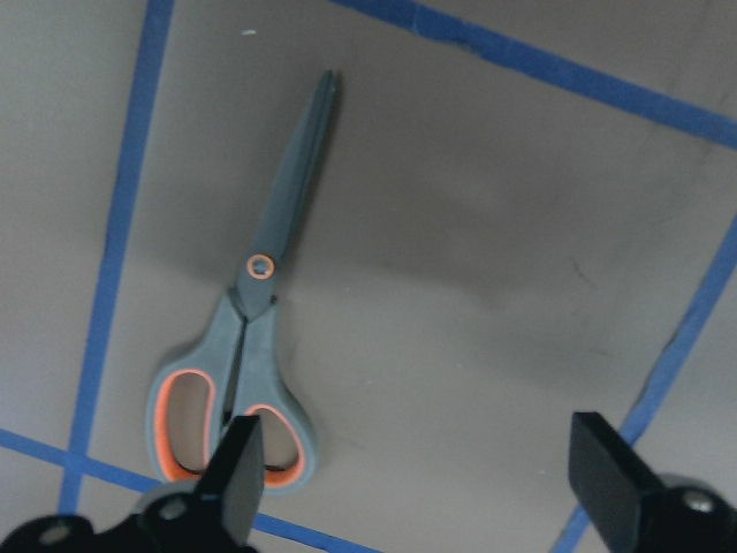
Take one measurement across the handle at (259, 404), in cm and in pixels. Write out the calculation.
Physical size ~ 2.4 cm
Opposite edges: (236, 412), (292, 395)
Size in pixels = sqrt((292 - 236)**2 + (412 - 395)**2) = 59 px
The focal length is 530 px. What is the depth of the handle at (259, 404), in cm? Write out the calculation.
Depth = focal length * physical size / size in pixels = 530 * 2.4 / 59 = 21.6 cm
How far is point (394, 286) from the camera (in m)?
0.224
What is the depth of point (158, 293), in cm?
22.5
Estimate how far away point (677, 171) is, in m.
0.201
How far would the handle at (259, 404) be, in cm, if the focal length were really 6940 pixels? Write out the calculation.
Depth = focal length * physical size / size in pixels = 6940 * 2.4 / 59 = 282.3 cm
